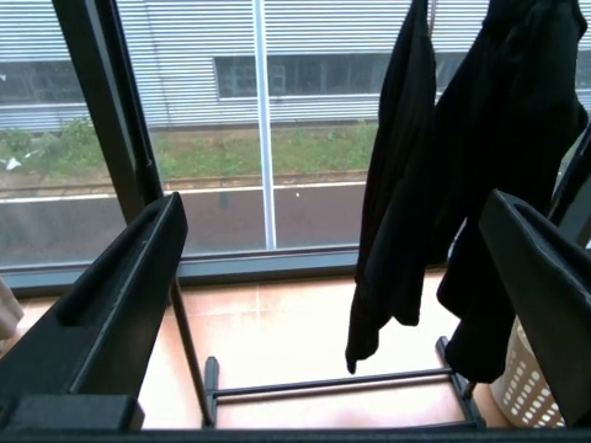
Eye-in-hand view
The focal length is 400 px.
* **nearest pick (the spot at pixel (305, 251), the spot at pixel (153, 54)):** The spot at pixel (153, 54)
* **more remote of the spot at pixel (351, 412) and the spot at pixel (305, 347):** The spot at pixel (305, 347)
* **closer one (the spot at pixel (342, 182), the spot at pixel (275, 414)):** The spot at pixel (275, 414)
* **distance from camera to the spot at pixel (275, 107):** 1.25 meters
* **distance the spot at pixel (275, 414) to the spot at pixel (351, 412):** 0.23 meters
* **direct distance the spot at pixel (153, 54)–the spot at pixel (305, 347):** 1.05 meters
